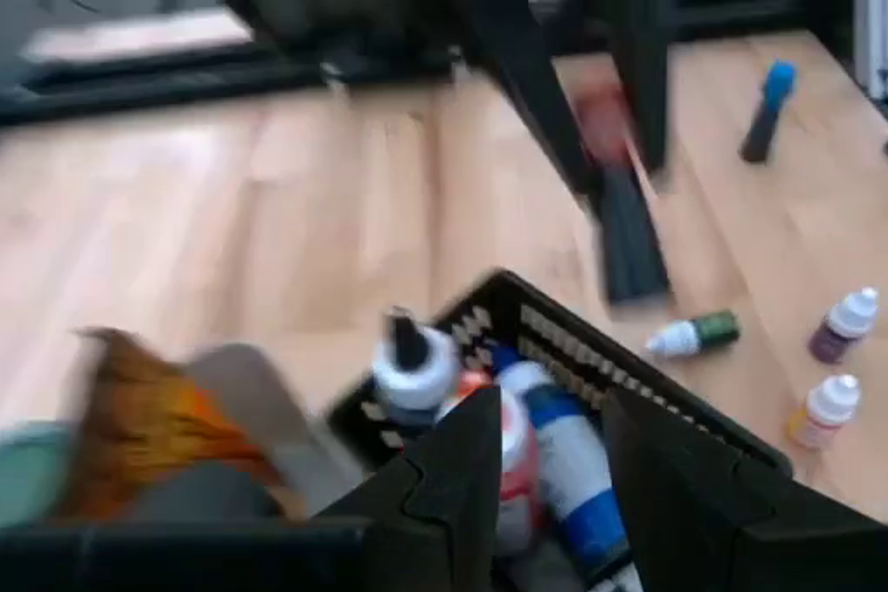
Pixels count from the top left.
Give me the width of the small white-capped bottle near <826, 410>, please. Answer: 1.9 cm
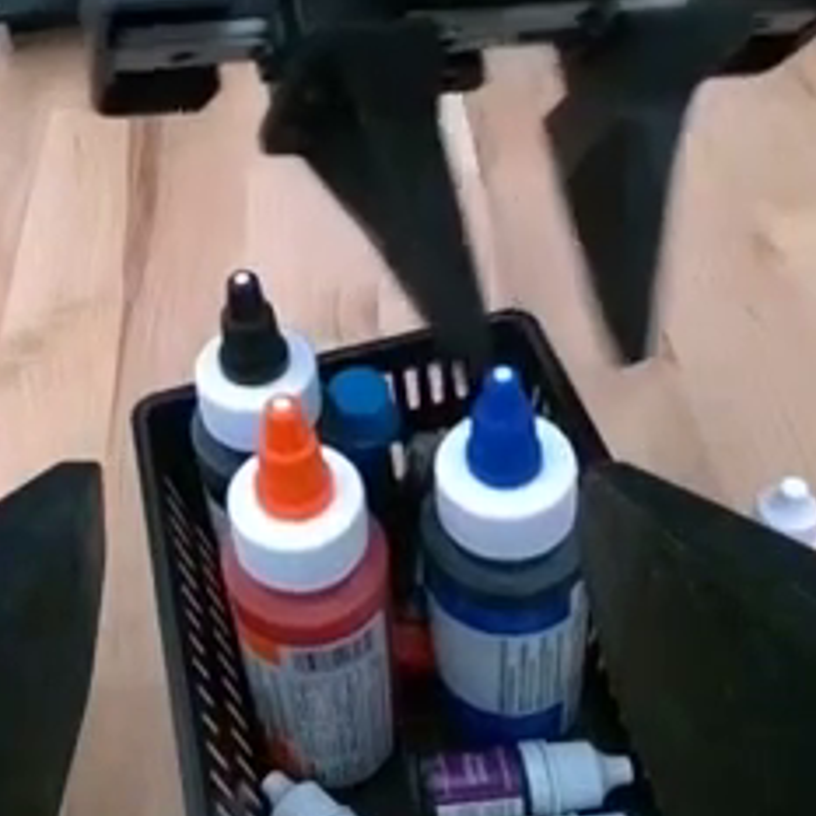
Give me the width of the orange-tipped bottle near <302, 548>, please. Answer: 3.2 cm
